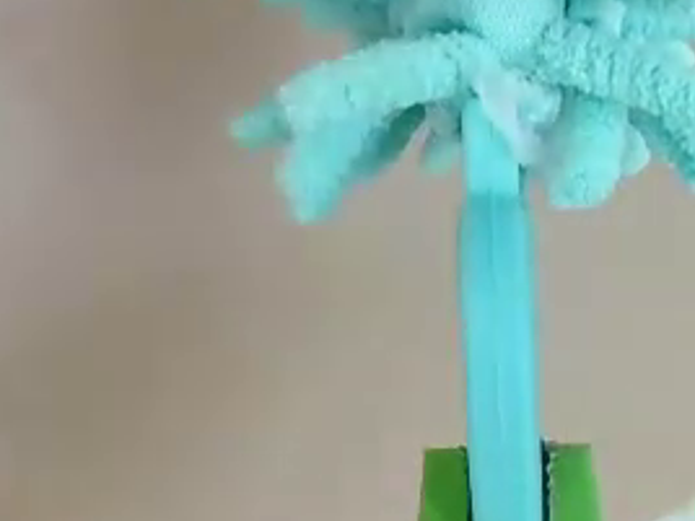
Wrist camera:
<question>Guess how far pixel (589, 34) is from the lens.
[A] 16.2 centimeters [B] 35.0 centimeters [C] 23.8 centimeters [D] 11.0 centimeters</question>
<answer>D</answer>
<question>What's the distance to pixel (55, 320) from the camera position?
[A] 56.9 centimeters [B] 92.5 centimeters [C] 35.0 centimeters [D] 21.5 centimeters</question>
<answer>C</answer>
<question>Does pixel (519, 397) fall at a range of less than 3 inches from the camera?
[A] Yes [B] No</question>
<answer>B</answer>
